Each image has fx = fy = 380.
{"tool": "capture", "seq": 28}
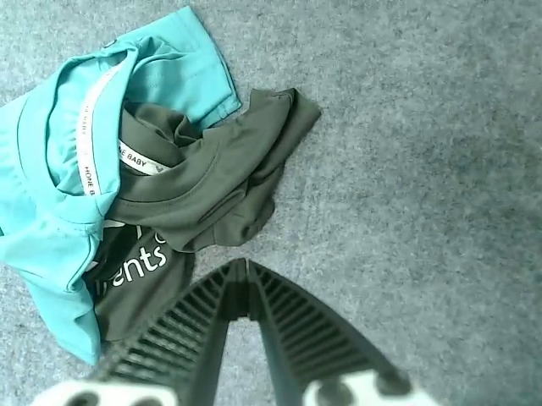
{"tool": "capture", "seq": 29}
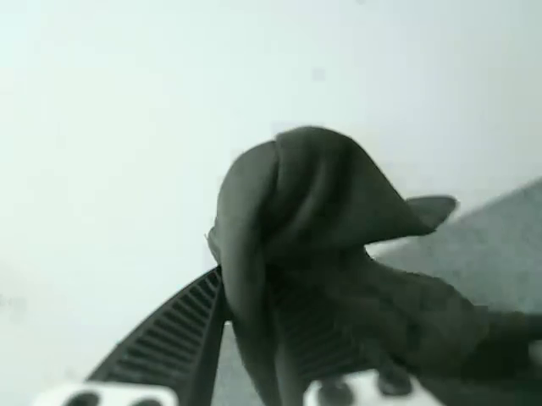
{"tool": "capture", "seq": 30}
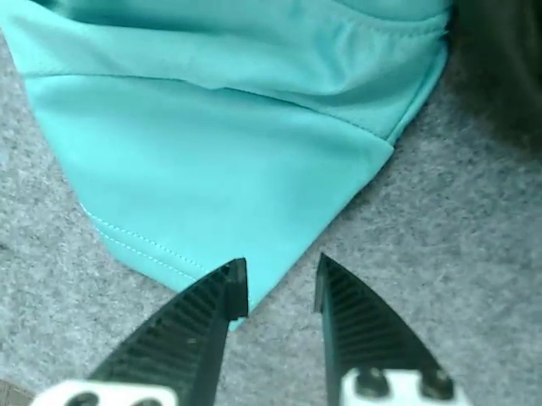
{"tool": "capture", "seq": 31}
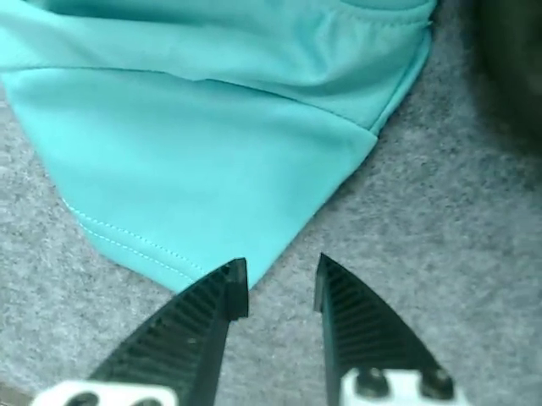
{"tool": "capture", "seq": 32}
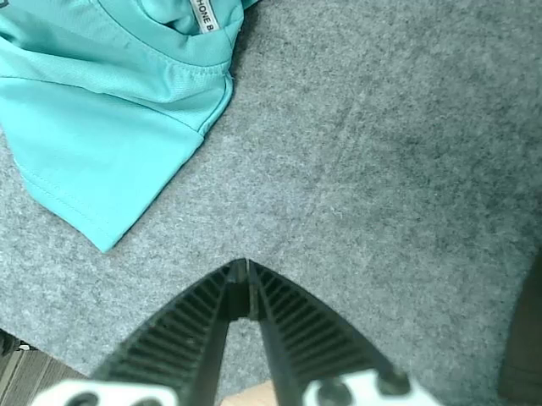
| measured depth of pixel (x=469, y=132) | 22.5 cm |
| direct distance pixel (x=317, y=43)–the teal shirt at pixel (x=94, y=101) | 14.1 cm |
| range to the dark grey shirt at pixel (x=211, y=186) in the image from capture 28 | 25.6 cm |
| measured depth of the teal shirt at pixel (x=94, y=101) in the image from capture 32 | 23.7 cm |
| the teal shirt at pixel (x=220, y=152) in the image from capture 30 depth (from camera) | 14.7 cm |
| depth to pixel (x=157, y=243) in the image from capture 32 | 25.5 cm |
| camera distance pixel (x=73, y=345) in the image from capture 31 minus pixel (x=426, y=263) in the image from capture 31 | 3.4 cm |
